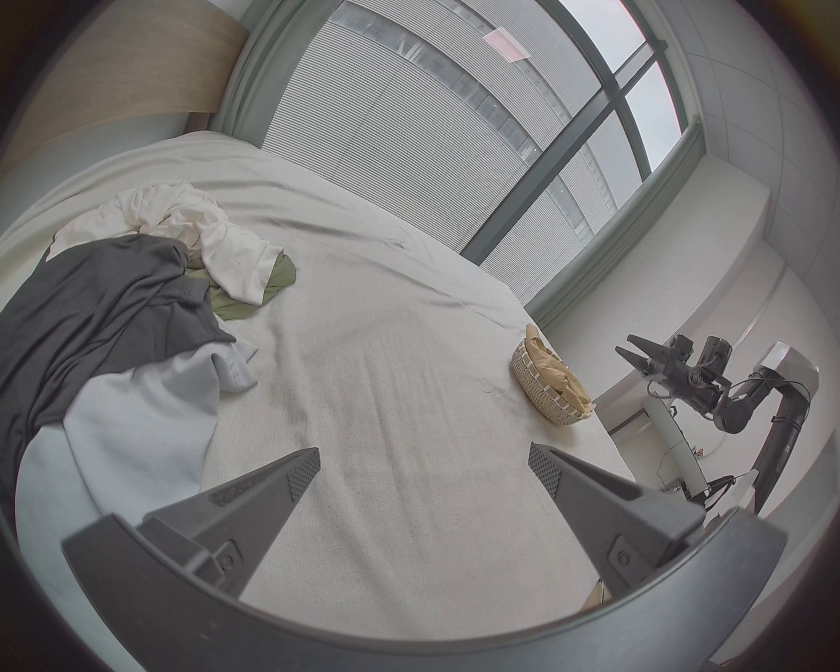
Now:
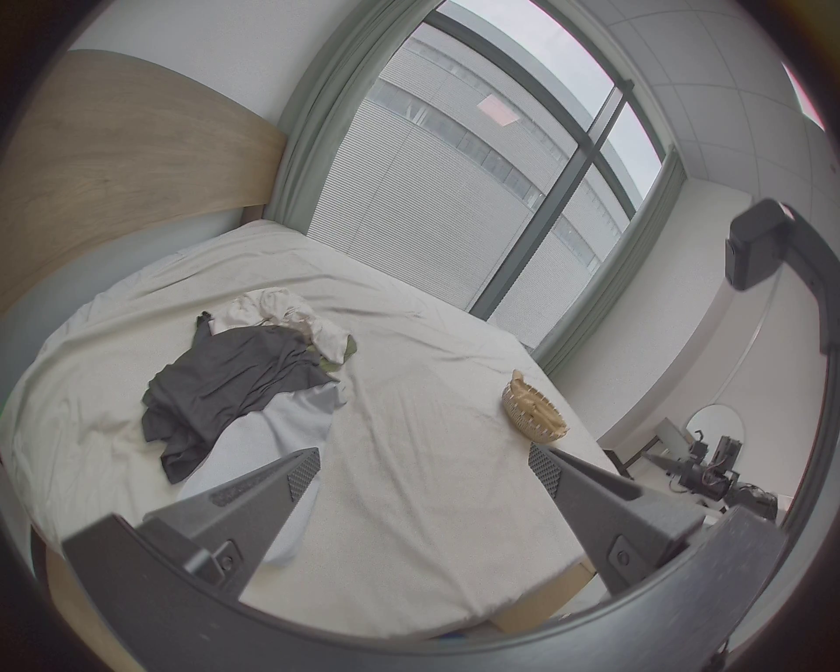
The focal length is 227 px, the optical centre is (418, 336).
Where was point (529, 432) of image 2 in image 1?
[552, 414]
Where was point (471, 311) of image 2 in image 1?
[461, 254]
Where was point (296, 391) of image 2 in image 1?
[136, 368]
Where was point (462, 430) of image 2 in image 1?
[470, 418]
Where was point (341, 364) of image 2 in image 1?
[260, 305]
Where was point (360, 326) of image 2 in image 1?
[310, 245]
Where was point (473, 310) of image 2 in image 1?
[462, 254]
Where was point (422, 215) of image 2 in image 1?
[412, 129]
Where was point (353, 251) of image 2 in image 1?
[321, 169]
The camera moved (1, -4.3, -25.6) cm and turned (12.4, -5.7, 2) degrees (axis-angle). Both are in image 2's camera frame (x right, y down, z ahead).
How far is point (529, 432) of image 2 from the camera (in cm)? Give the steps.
Same point in image 1: (552, 414)
Lens distortion: too large to triangulate
Depth by eye ~ 63.4 cm
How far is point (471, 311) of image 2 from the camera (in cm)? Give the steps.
Same point in image 1: (461, 254)
Lens distortion: small
With the camera's turn undone = (461, 254) rotated by (-12.4, 5.7, -2) degrees = (480, 303)
Disparity in x = 480 - 471 = 9 px, too small to triangulate
Depth by eye ~ 177.1 cm
